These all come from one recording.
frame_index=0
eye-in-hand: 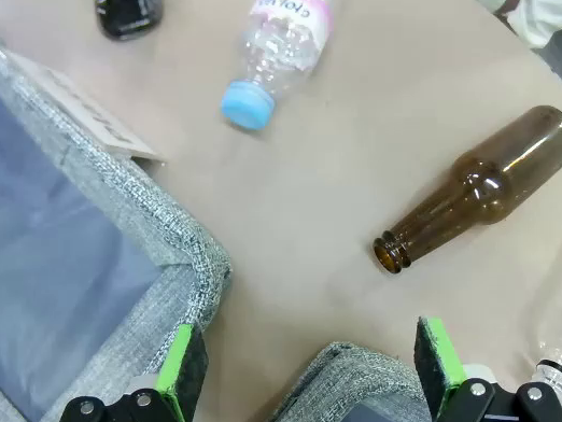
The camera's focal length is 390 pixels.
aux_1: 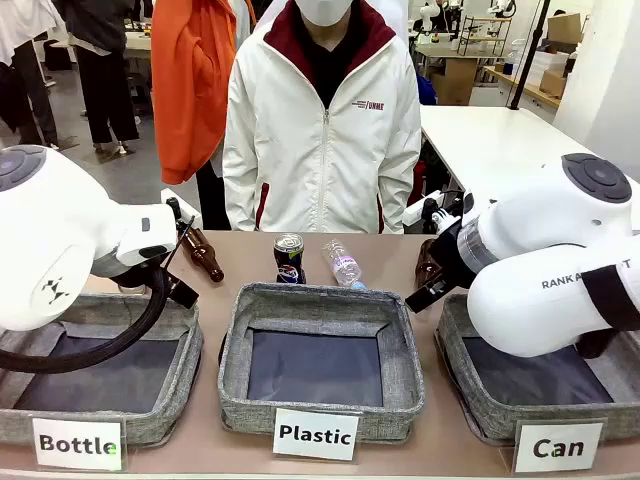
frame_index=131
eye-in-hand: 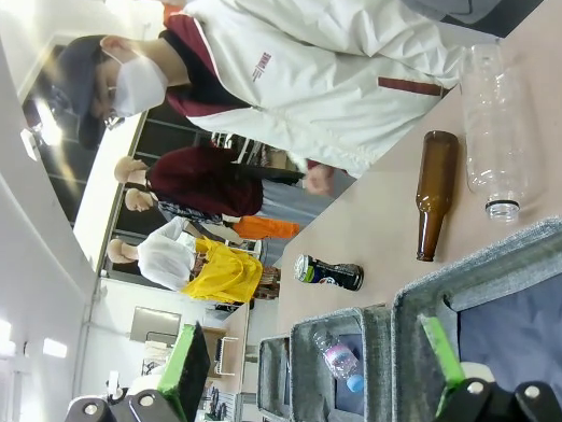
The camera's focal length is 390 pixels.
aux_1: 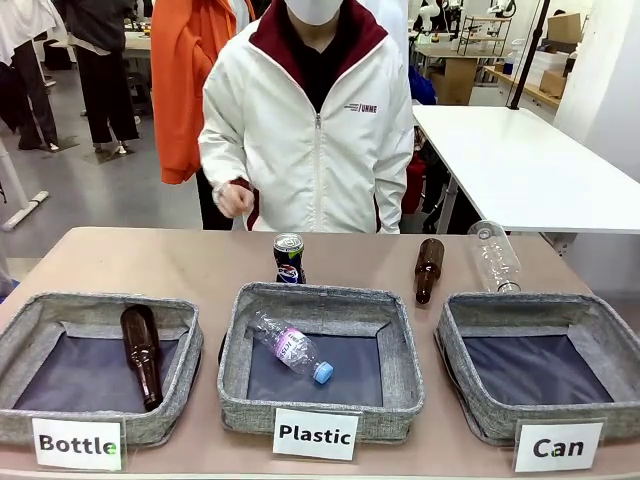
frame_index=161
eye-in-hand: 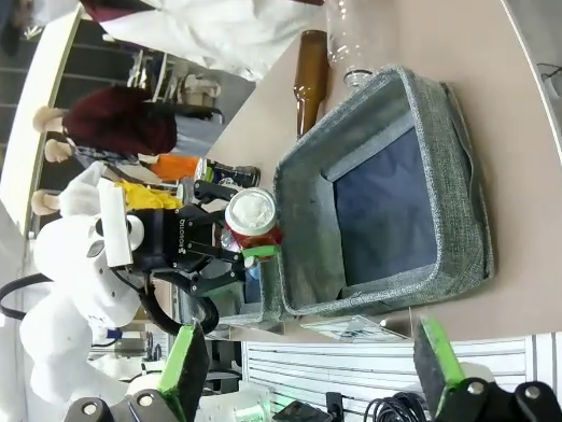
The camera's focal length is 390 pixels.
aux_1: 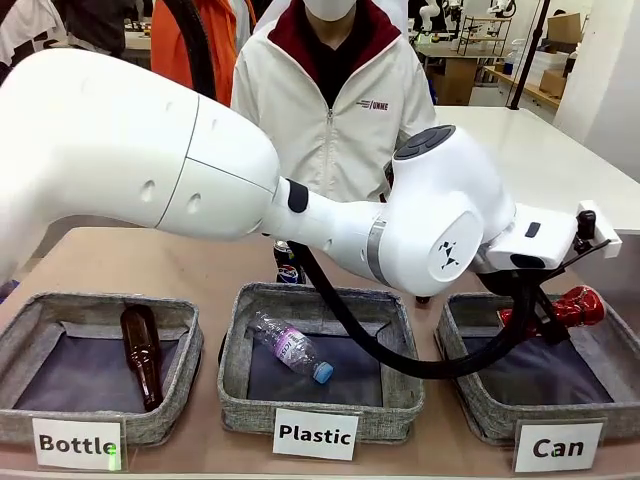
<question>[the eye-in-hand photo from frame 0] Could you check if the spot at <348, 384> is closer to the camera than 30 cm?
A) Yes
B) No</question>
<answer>A) Yes</answer>
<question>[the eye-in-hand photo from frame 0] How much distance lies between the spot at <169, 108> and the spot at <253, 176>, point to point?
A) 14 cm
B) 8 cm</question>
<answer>B) 8 cm</answer>
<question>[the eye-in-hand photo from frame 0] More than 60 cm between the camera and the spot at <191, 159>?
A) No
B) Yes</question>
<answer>A) No</answer>
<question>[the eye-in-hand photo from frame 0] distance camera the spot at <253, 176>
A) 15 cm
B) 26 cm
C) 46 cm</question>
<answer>B) 26 cm</answer>
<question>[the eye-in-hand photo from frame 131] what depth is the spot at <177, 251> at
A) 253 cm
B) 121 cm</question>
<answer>A) 253 cm</answer>
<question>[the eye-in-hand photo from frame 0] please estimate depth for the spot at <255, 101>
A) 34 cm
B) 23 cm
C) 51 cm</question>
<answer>B) 23 cm</answer>
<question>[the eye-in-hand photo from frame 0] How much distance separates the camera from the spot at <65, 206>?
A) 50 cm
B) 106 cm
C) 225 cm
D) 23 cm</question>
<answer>D) 23 cm</answer>
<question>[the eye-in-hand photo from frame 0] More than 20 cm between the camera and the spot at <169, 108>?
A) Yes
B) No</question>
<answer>A) Yes</answer>
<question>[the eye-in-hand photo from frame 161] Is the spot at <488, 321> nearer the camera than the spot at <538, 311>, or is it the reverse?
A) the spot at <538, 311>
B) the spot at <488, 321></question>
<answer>A) the spot at <538, 311></answer>
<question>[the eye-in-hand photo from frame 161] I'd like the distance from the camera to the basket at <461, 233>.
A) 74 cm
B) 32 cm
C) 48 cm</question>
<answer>B) 32 cm</answer>
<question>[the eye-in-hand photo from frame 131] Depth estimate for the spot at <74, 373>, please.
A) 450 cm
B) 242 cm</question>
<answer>A) 450 cm</answer>
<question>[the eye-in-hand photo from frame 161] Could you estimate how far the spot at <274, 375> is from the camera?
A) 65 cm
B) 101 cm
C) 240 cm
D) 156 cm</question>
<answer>B) 101 cm</answer>
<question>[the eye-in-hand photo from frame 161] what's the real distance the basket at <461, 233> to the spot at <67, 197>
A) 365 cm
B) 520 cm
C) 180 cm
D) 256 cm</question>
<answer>D) 256 cm</answer>
